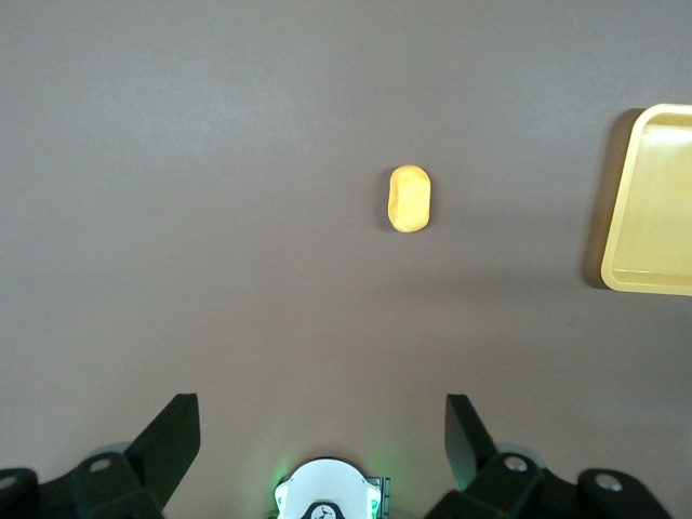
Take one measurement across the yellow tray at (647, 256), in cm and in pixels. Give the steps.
Physical span ≈ 26.1 cm
Edges: (646, 109), (646, 292)
Span in pixels = 292 - 109 = 183 px
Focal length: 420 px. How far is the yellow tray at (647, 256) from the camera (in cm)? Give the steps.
Distance = focal length × physical span / span in pixels = 420 × 26.1 / 183 = 59.9 cm
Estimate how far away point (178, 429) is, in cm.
13.4
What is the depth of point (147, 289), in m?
0.676
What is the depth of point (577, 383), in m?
0.683
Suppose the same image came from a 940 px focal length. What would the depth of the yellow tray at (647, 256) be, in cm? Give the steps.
Distance = focal length × physical span / span in pixels = 940 × 26.1 / 183 = 134.1 cm
